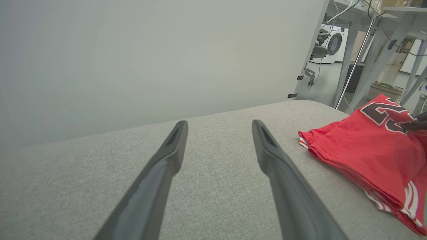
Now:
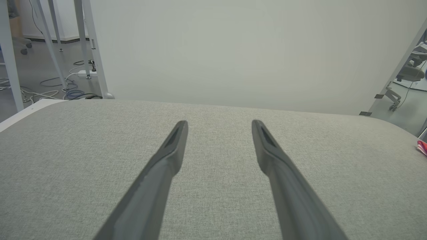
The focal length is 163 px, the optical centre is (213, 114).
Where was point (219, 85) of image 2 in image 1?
[141, 98]
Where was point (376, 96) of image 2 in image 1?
[298, 78]
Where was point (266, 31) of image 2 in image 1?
[179, 28]
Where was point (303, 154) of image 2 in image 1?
[242, 173]
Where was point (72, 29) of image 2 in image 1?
out of view
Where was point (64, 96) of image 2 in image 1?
out of view
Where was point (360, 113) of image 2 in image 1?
[288, 96]
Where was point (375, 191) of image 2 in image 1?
[325, 195]
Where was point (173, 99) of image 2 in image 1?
[84, 127]
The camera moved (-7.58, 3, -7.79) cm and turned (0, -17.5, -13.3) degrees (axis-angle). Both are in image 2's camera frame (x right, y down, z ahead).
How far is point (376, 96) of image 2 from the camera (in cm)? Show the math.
Same point in image 1: (298, 78)
Lens distortion: too large to triangulate
Estimated depth ≈ 69.9 cm
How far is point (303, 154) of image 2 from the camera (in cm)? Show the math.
Same point in image 1: (242, 173)
Lens distortion: small
Without the rotation = (242, 173) rotated by (0, 17.5, 13.3) degrees = (281, 190)
Disparity in y = 190 − 154 = 36 px
Pixels from centre = 190 − 114 = 76 px
Depth = (focal length × move down − pixels from centre × move ahead) ÷ disparity = (163 × 3 − 76 × (-7.79)) ÷ 36 = (489 − (-592.04)) ÷ 36 = 1081.04 ÷ 36 = 30.0 cm
